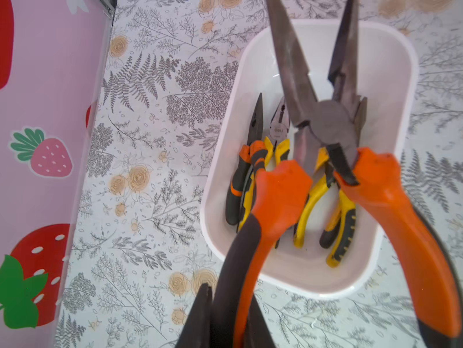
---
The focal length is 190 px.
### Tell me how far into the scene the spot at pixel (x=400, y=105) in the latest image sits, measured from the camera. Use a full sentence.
The camera is separated from the spot at pixel (x=400, y=105) in the latest image by 17.2 cm.

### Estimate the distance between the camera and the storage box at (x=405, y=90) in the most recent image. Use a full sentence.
The storage box at (x=405, y=90) in the most recent image sits 17.1 cm from the camera.

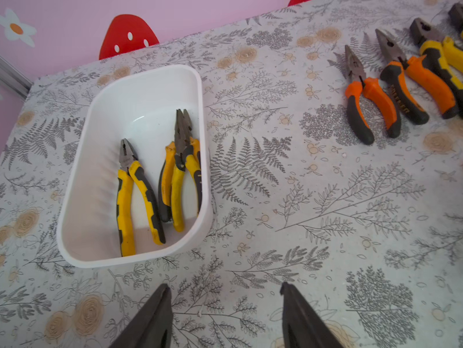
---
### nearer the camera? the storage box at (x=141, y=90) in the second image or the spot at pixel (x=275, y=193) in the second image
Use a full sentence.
Between the storage box at (x=141, y=90) in the second image and the spot at pixel (x=275, y=193) in the second image, the one that comes first in depth is the spot at pixel (x=275, y=193) in the second image.

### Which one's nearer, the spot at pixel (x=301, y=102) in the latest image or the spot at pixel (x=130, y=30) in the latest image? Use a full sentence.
In the comparison between the spot at pixel (x=301, y=102) in the latest image and the spot at pixel (x=130, y=30) in the latest image, the closer to the camera is the spot at pixel (x=301, y=102) in the latest image.

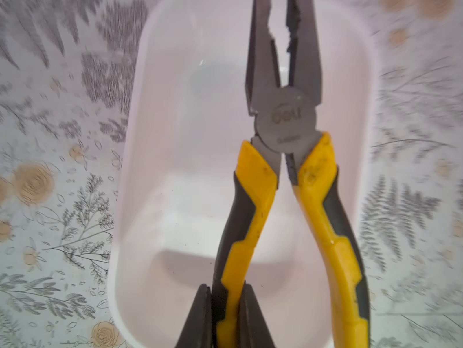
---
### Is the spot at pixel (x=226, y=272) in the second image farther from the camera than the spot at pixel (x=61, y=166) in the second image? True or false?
False

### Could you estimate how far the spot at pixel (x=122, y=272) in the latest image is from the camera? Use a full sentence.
By my estimate, the spot at pixel (x=122, y=272) in the latest image is 13.4 cm from the camera.

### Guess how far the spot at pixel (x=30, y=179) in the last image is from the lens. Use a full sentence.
The depth of the spot at pixel (x=30, y=179) in the last image is 19.1 cm.

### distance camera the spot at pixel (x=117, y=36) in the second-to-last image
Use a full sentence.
The spot at pixel (x=117, y=36) in the second-to-last image appears at a camera distance of 42.5 cm.

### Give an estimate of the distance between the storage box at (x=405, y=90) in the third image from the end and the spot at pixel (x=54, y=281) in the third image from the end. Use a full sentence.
Between the storage box at (x=405, y=90) in the third image from the end and the spot at pixel (x=54, y=281) in the third image from the end, the distance is 57.1 cm.

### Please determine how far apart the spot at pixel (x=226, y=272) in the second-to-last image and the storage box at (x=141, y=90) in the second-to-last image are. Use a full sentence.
The storage box at (x=141, y=90) in the second-to-last image lies at a distance from the spot at pixel (x=226, y=272) in the second-to-last image of about 26.8 cm.

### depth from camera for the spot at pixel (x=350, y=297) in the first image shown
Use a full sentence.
Looking through the camera, the spot at pixel (x=350, y=297) in the first image shown is about 20.7 cm away.

